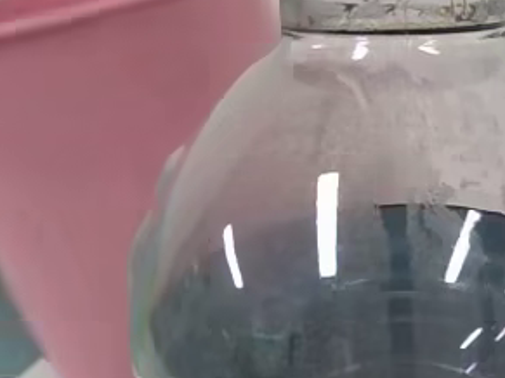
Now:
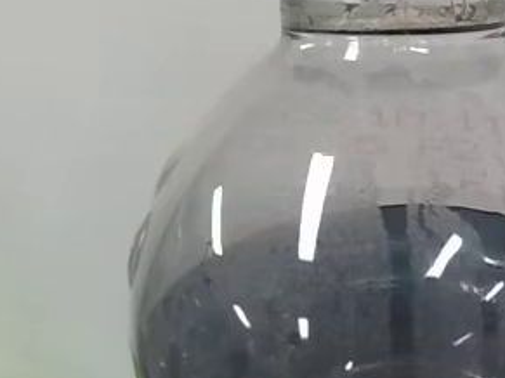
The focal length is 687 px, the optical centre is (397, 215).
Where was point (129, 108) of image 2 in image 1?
out of view
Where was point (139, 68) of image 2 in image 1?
out of view
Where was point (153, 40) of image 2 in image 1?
out of view
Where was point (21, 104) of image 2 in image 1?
out of view
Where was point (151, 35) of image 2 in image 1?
out of view
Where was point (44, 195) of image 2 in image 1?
out of view
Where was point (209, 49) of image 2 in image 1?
out of view
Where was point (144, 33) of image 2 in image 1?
out of view
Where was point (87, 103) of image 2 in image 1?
out of view
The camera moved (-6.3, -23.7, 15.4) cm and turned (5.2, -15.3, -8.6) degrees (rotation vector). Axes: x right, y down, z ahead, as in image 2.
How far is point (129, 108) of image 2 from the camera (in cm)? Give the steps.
Same point in image 1: out of view, so can't triangulate
Depth ≈ 30.6 cm
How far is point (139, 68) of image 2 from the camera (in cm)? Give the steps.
Same point in image 1: out of view, so can't triangulate
Depth ≈ 29.4 cm
